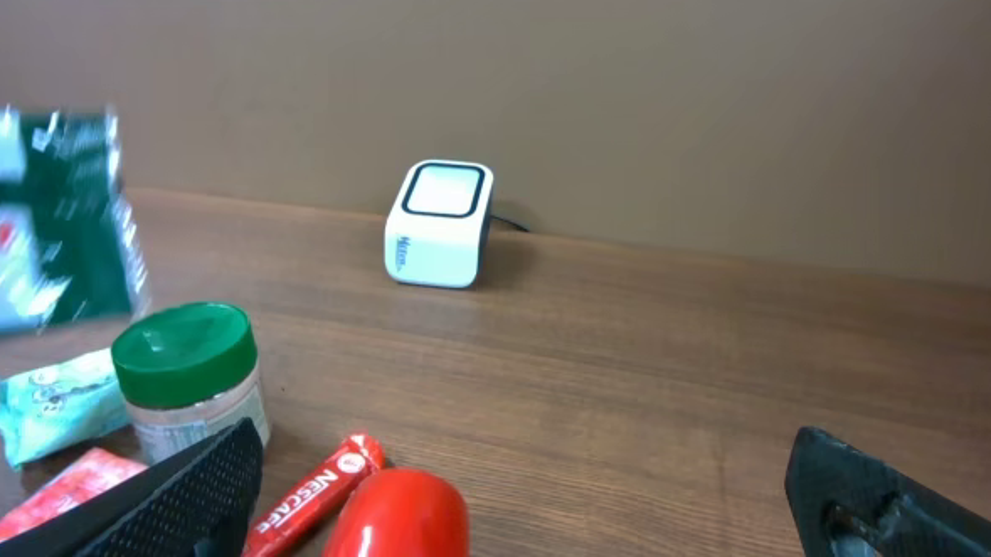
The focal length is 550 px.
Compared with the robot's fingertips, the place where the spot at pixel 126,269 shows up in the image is higher.
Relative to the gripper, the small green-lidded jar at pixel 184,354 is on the left.
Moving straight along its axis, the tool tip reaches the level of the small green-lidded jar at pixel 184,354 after 16 centimeters.
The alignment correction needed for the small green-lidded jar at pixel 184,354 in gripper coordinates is 18 centimeters to the left and 9 centimeters down.
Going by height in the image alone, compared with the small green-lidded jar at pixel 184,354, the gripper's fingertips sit lower.
